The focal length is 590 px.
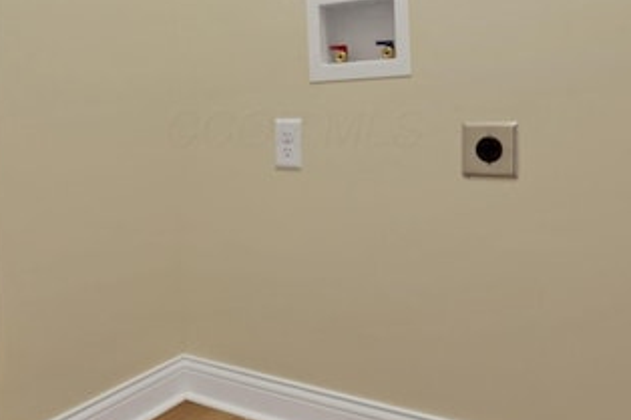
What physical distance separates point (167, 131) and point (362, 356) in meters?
0.76

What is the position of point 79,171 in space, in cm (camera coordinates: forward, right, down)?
(133, -54, -9)

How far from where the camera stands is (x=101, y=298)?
1.43 metres

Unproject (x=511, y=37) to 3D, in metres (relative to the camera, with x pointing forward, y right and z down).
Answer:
(1.17, 0.39, -0.35)

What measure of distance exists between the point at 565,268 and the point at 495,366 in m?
0.26

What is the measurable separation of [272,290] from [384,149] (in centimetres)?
47

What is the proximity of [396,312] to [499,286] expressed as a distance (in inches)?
9.4

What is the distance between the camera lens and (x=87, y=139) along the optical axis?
4.40 ft

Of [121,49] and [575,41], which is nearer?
[575,41]

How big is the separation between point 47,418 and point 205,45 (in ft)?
3.10

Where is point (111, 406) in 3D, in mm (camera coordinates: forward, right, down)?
(1463, -486, 456)

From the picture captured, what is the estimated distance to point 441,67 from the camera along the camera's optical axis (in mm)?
1247

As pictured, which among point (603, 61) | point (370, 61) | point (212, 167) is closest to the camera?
point (603, 61)

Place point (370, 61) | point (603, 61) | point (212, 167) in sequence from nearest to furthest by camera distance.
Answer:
point (603, 61)
point (370, 61)
point (212, 167)

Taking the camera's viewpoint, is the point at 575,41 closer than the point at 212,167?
Yes

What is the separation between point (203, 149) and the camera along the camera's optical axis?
1.57m

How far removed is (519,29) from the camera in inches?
45.8

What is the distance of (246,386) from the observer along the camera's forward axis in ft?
5.21

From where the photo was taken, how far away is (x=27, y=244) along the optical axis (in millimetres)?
1236

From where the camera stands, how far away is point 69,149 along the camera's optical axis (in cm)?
130

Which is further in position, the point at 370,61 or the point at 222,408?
the point at 222,408

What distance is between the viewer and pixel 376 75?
1.32 m

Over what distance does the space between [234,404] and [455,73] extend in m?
1.01
